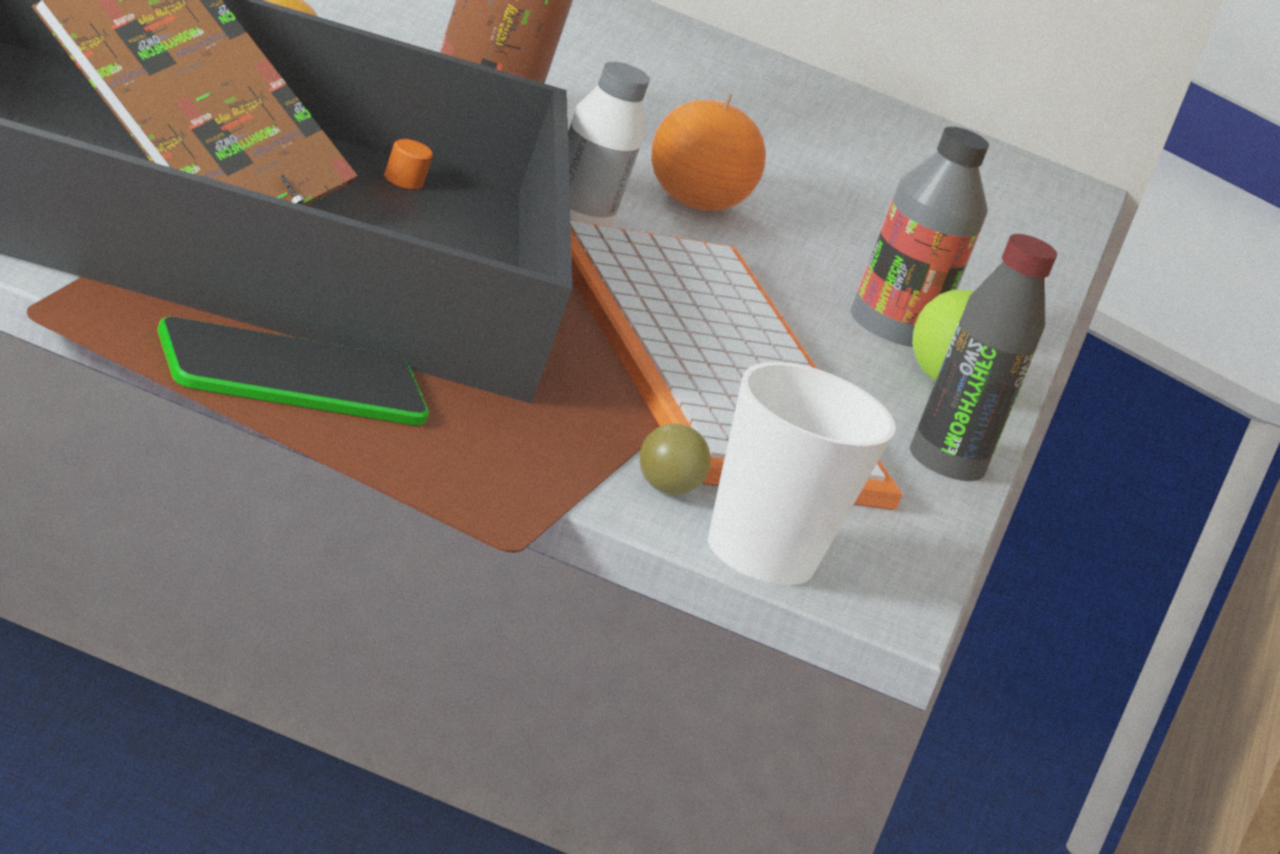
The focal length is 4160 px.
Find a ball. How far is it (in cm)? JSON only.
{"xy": [675, 459], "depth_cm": 228.8}
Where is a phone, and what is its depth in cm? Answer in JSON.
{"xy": [291, 371], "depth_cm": 227.4}
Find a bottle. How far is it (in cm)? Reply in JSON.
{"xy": [986, 364], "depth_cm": 242.2}
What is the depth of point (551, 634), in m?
3.228
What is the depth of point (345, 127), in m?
2.591
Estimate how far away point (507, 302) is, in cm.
232.7
